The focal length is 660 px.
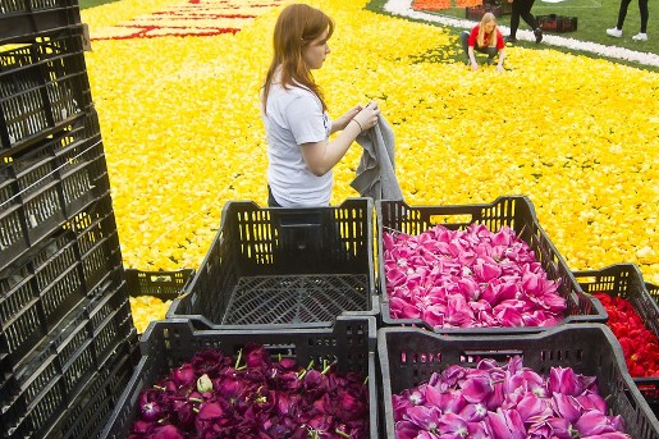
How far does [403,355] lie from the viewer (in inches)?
101

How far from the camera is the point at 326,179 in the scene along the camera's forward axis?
3726mm

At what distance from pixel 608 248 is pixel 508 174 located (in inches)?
60.3

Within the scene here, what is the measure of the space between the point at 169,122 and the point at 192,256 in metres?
3.77

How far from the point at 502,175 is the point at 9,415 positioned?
4.86m

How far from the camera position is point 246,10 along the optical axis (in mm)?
18358

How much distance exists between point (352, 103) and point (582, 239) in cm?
434

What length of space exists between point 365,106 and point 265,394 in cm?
194

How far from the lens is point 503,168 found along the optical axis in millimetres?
6331

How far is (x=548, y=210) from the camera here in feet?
17.9

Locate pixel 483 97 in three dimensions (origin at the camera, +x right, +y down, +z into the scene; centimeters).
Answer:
(208, -164, 866)

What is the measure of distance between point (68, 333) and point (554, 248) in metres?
2.22

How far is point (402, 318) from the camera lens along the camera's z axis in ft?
9.72

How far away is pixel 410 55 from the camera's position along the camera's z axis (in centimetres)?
1137

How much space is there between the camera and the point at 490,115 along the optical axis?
792 cm

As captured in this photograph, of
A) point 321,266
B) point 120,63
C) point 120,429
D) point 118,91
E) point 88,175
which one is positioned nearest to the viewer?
point 120,429

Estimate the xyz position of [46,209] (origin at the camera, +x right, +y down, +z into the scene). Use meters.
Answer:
(-1.05, -0.04, 2.51)

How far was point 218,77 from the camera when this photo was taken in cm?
1060

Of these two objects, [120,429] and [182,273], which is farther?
[182,273]

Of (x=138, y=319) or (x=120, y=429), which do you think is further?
(x=138, y=319)

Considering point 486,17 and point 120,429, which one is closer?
point 120,429

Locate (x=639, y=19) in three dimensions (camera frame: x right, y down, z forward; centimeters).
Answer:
(655, -422, 1329)

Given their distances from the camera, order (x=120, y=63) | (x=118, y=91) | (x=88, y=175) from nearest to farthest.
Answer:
1. (x=88, y=175)
2. (x=118, y=91)
3. (x=120, y=63)
